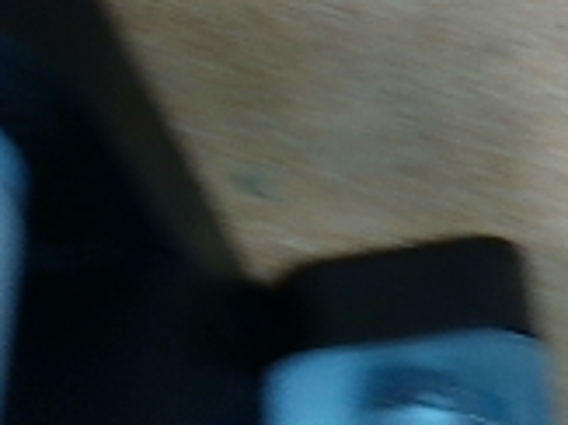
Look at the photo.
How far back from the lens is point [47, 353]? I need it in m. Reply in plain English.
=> The depth is 0.235 meters.
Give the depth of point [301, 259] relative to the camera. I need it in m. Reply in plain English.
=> Around 0.310 meters.
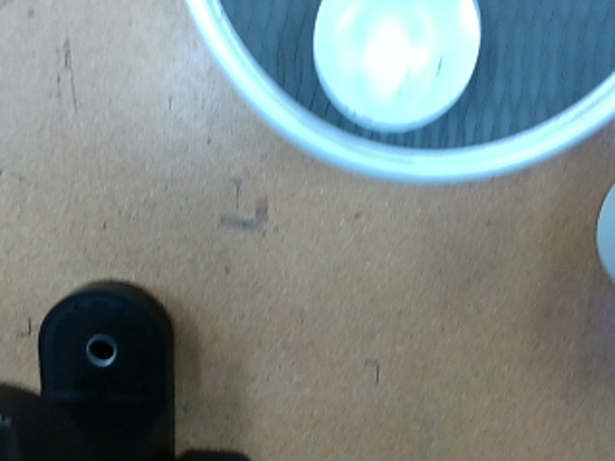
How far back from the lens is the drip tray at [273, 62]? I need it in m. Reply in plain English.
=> The depth is 0.341 meters.
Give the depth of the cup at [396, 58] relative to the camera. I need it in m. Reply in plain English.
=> Around 0.323 meters.
